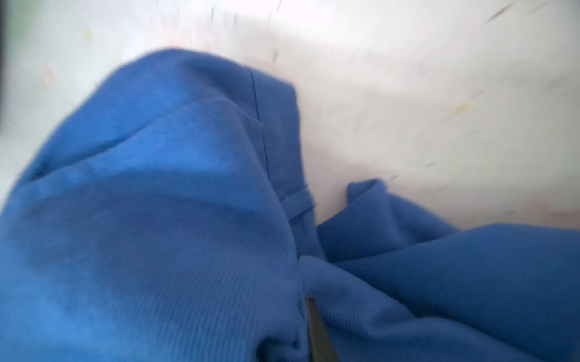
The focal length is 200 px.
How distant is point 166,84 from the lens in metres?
0.075

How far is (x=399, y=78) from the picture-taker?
133 mm

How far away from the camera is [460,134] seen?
0.426 ft

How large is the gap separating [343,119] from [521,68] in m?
0.103

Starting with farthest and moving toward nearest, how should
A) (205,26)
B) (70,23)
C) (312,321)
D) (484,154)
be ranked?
(70,23) > (205,26) > (484,154) > (312,321)

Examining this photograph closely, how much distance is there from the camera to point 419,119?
134 mm

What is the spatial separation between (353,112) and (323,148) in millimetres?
30

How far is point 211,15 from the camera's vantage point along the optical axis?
0.155m

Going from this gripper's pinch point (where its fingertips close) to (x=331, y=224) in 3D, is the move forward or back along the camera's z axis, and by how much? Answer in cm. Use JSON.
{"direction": "forward", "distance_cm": 4.6}

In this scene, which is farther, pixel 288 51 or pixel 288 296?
pixel 288 51

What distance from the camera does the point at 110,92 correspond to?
78mm

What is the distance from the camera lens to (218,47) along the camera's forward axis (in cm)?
15.6

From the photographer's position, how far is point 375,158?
0.465 feet

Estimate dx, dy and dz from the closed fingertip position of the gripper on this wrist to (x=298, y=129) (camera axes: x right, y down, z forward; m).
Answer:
(0.011, -0.091, 0.051)

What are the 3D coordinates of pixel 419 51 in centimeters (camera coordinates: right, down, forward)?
(8.6, -8.3, 12.9)

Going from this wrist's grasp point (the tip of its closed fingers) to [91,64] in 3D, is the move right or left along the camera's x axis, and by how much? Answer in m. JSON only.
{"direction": "left", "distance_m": 0.174}

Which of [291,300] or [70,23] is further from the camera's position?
[70,23]

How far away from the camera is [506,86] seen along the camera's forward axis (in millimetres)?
122

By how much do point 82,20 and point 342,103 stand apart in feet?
0.783

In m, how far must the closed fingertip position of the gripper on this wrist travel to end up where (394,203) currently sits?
0.093

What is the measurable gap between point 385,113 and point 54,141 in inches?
6.76

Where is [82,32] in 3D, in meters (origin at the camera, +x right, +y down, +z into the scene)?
(-0.181, -0.134, 0.182)

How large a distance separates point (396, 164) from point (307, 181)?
62 mm

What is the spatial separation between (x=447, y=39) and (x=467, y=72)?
23 mm

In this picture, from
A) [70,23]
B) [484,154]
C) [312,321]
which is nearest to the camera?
[312,321]

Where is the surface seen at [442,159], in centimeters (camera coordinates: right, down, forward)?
(10.4, -1.9, 13.4)

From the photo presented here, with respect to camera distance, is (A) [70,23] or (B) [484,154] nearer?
(B) [484,154]
